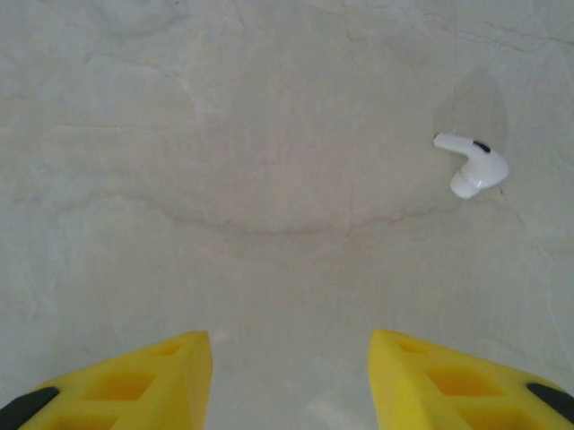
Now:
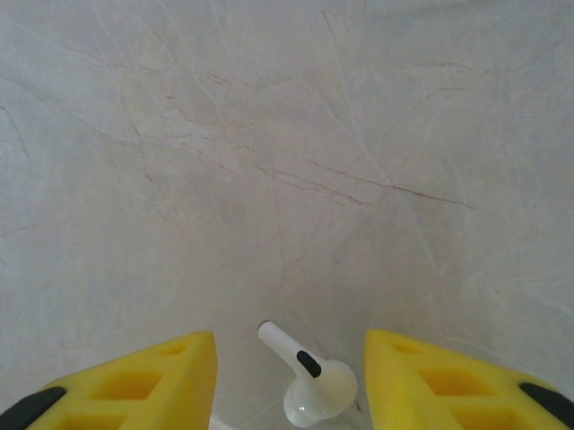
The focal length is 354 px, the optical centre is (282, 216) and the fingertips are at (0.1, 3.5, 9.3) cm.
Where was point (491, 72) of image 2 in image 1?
out of view
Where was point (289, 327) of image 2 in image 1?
[458, 135]
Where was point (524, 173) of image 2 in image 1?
out of view
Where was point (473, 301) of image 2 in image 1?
out of view
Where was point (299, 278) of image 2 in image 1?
[467, 104]
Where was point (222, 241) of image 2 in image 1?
[408, 82]
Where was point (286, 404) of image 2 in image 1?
[453, 185]
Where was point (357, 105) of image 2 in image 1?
out of view
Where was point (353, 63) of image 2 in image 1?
out of view
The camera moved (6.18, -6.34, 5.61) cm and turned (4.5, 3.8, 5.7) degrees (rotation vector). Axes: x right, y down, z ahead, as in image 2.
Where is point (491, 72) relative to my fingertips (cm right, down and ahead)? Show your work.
Same point in image 1: out of view, so can't triangulate
Depth by eye ≈ 9.4 cm
Right of the camera = (x − centre x) × depth / focal length = (491 − 282) × 9.4 / 354 = 5.5 cm
Down from the camera = (y − centre y) × depth / focal length = (72 − 216) × 9.4 / 354 = -3.8 cm
From the fingertips = (right, down, depth) − fingertips = (5.5, -3.8, 9.4) − (0.1, 3.5, 9.3) = (5.4, -7.3, 0.1) cm
Would the fingertips close on that exact spot? no
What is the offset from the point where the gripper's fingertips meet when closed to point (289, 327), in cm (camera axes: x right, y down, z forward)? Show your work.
Same point in image 1: (458, 135)
Lens distortion: small
Corrected for the turn = (458, 135) rotated by (-4.5, -3.8, -5.7) degrees = (420, 151)
Disparity in y = 151 − 327 = -176 px
Pixels from centre = 151 − 216 = -65 px
Depth = (focal length × move down − pixels from centre × move ahead) / disparity = (354 × (-6.34) − (-65) × 5.61) / (-176) = (-2244.36 − (-364.65)) / (-176) = -1879.71 / (-176) = 10.7 cm
Right of the camera = (x − centre x) × depth / focal length = (289 − 282) × 10.7 / 354 = 0.2 cm
Down from the camera = (y − centre y) × depth / focal length = (327 − 216) × 10.7 / 354 = 3.4 cm
From the fingertips = (right, down, depth) − fingertips = (0.2, 3.4, 10.7) − (0.1, 3.5, 9.3) = (0.1, -0.1, 1.4) cm
Would the fingertips close on that exact spot? maybe
